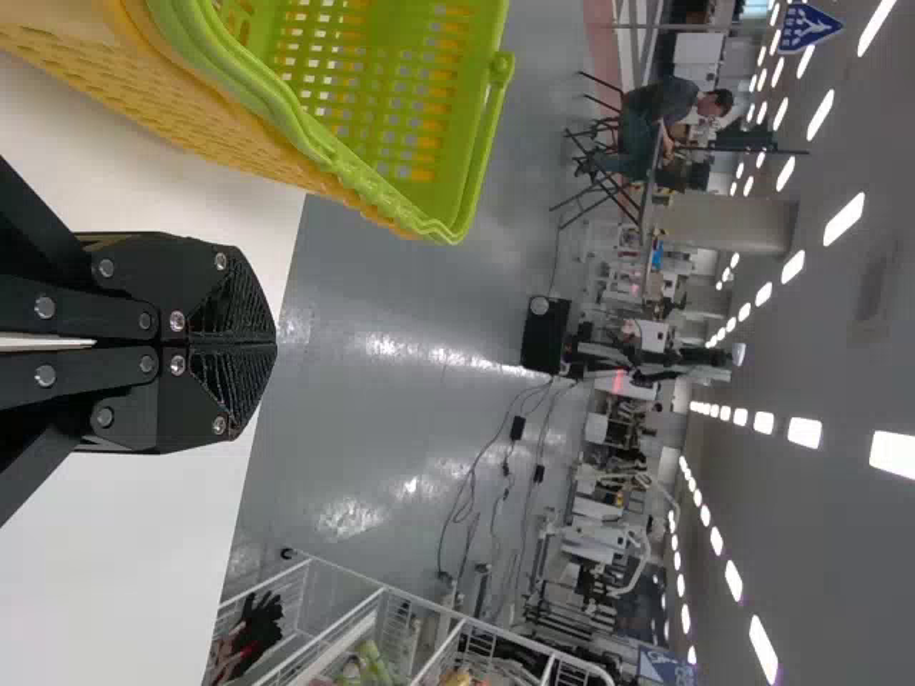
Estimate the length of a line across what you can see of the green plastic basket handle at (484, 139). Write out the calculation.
Physical size: about 13.9 cm
Opposite edges: (459, 240), (506, 51)
Apparent size = sqrt((506 - 459)^2 + (240 - 51)^2) = 195 px
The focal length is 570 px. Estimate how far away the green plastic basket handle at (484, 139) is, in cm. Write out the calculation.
Distance from the camera = focal length * physical size / apparent size = 570 * 13.9 / 195 = 40.6 cm
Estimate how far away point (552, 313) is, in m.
4.35
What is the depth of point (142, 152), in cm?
38.5
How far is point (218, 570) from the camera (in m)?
0.55
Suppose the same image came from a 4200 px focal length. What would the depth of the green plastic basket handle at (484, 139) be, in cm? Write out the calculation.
Distance from the camera = focal length * physical size / apparent size = 4200 * 13.9 / 195 = 299.4 cm
